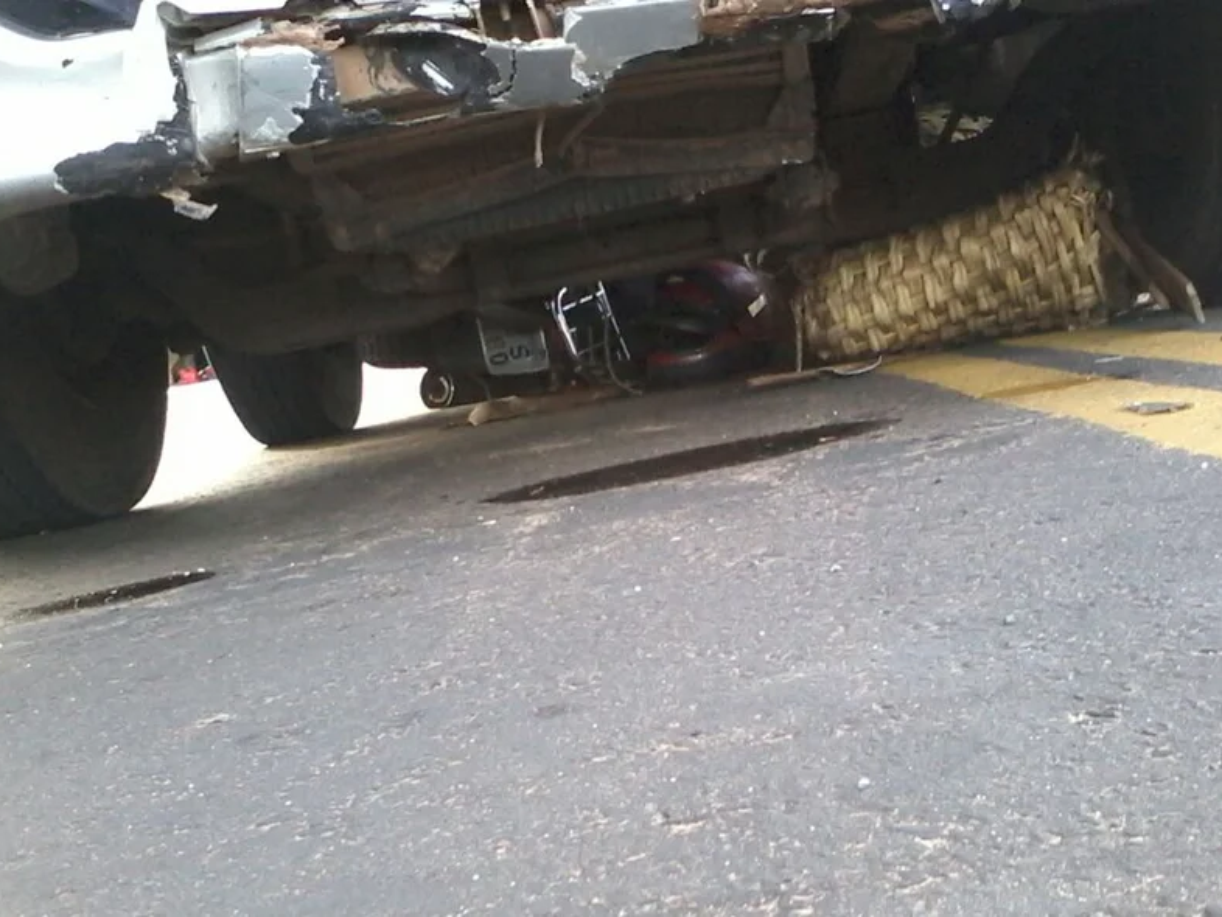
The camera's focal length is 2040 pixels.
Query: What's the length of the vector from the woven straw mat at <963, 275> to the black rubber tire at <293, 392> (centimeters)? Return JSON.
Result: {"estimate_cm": 187}
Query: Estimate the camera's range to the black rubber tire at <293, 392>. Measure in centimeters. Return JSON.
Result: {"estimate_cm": 465}
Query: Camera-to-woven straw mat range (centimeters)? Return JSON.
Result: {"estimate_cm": 334}
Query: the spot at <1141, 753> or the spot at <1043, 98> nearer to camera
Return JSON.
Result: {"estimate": "spot at <1141, 753>"}
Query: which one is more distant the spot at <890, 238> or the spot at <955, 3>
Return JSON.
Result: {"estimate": "spot at <890, 238>"}
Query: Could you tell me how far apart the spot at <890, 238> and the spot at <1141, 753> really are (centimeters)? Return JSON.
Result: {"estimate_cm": 174}
